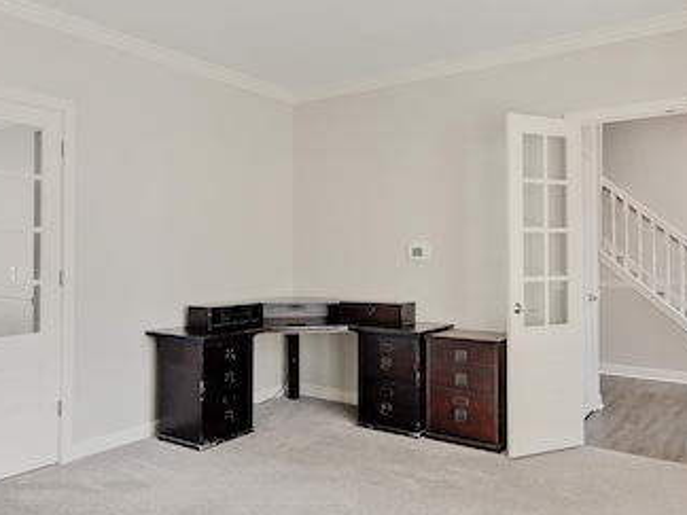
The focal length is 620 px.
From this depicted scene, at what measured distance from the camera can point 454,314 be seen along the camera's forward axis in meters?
4.65

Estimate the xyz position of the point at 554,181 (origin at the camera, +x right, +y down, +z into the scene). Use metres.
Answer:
(1.38, -0.50, 4.04)

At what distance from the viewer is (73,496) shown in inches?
127

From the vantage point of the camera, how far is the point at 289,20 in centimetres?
375

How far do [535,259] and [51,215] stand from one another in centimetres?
307

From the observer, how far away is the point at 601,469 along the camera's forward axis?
3625 millimetres

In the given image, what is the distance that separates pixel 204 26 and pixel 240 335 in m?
2.03

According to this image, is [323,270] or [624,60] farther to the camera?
[323,270]

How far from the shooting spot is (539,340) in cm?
393

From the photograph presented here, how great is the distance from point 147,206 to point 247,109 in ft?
4.28

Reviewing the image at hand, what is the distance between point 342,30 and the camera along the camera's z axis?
3932 millimetres

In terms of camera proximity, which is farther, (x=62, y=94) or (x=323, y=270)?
(x=323, y=270)

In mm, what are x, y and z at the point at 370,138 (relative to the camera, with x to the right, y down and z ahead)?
(217, -973, 5030)

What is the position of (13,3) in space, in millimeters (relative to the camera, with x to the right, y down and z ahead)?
(-1830, -1415, 3404)

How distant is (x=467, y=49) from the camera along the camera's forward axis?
431cm

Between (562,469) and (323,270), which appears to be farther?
(323,270)

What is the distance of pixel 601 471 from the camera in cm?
359

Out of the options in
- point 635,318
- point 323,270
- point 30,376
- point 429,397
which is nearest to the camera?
point 30,376

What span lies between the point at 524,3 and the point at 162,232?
2.76 m

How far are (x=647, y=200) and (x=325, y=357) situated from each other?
4142mm

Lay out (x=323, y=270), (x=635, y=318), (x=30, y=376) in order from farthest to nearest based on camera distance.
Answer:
(x=635, y=318), (x=323, y=270), (x=30, y=376)

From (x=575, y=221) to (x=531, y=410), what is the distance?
125 cm

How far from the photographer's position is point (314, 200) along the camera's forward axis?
17.6 ft
